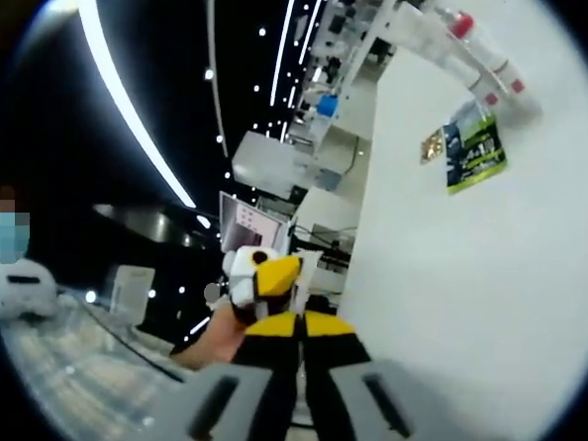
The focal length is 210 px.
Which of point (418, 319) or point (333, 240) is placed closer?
point (418, 319)

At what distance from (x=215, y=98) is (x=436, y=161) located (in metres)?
3.477

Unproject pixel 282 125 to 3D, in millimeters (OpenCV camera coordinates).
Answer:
(-324, -2591, 5211)

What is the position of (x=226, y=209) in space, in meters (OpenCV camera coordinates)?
(-0.229, -0.038, 0.677)

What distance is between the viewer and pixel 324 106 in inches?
104.84

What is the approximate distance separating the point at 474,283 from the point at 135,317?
342.2 centimetres

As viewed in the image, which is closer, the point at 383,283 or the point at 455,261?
the point at 455,261

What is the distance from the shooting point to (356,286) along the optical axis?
0.458 meters

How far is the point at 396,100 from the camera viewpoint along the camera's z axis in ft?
1.780

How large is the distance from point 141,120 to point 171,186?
121.4 centimetres

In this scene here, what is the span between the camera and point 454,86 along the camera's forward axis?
244 mm

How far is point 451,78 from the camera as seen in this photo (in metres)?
0.252

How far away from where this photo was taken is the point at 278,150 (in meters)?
4.626

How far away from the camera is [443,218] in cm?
24.6

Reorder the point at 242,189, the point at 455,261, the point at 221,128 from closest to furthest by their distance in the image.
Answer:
1. the point at 455,261
2. the point at 221,128
3. the point at 242,189

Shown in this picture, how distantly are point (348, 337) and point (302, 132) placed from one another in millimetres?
5262

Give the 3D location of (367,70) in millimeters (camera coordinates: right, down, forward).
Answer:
(1009, -2104, 2207)

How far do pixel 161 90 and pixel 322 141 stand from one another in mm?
2799

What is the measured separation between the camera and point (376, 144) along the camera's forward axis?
0.632 meters

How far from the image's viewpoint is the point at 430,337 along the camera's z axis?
0.616 feet

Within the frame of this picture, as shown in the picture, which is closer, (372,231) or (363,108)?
(372,231)

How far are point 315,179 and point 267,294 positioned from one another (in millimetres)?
4460

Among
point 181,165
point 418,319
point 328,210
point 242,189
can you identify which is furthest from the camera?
point 242,189
